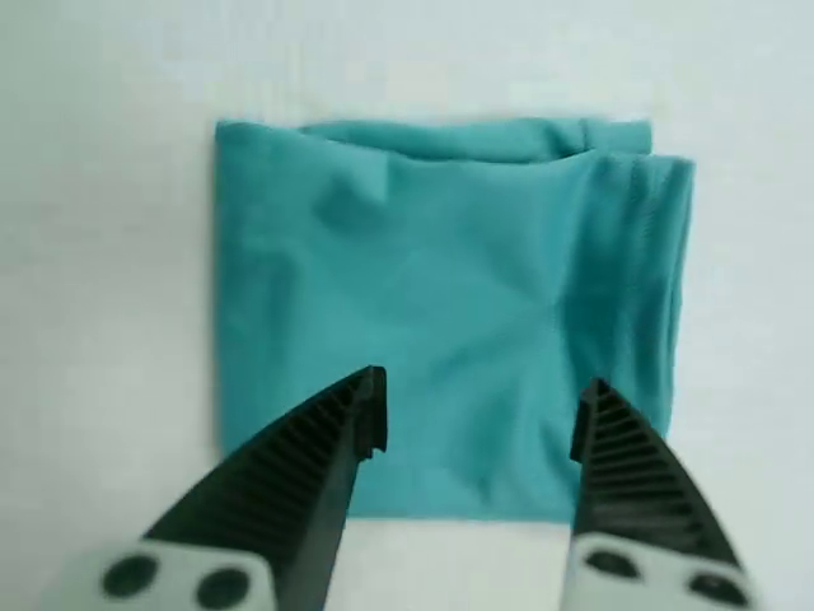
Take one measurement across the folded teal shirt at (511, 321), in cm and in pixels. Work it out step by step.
Actual size ≈ 16.2 cm
Endpoints: (214, 321), (677, 321)
Size in the image = 677 − 214 = 463 px
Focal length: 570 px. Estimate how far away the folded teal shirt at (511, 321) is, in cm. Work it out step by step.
Depth = focal length × actual size / size in the image = 570 × 16.2 / 463 = 19.9 cm
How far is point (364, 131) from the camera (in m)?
0.21
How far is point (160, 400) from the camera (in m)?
0.22
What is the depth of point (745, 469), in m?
0.24
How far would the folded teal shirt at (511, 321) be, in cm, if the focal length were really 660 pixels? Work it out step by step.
Depth = focal length × actual size / size in the image = 660 × 16.2 / 463 = 23.1 cm
